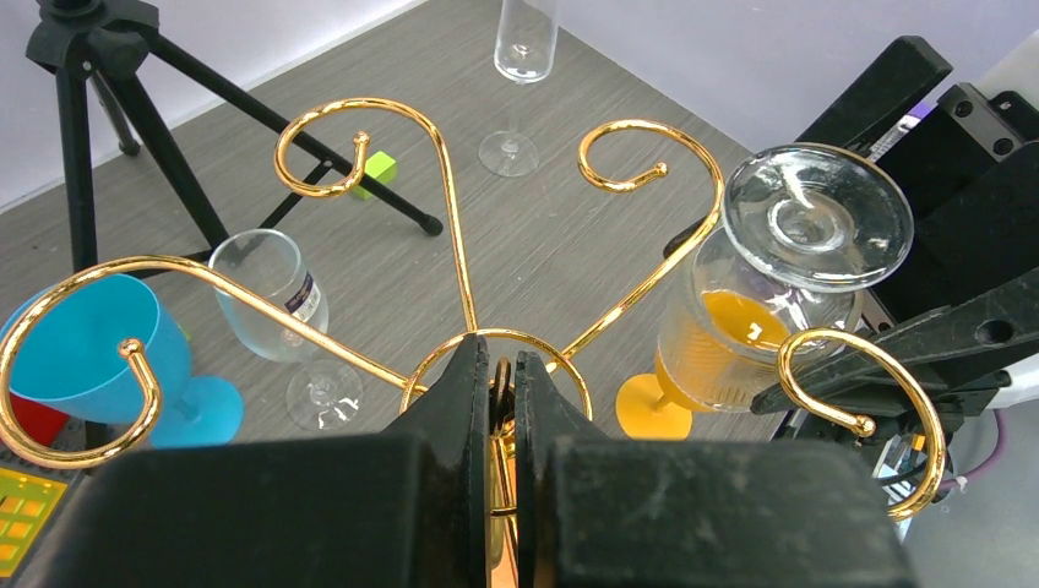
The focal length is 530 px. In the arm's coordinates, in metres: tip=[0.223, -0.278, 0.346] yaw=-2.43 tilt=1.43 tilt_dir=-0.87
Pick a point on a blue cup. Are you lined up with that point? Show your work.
Blue cup: at (70, 374)
Spot straight below the gripper: (466, 533)
Gap right in the image: about -0.269 m
Gap up in the image: about 0.077 m
Image right, in the arm's axes = (cos(yaw), sin(yaw)) = (cos(-2.43), sin(-2.43)) = (-0.757, -0.653)
Image up, in the arm's axes = (-sin(yaw), cos(yaw)) = (0.653, -0.757)
Move = gap right * image right + gap up * image up = -0.269 * (-0.757, -0.653) + 0.077 * (0.653, -0.757) = (0.254, 0.117) m
New position = tip + move = (0.223, -0.278) + (0.254, 0.117) = (0.477, -0.161) m
Length of the move = sqrt(0.254^2 + 0.117^2) = 0.280 m
Lined up (within 0.02 m)? 0.280 >= 0.02, so no
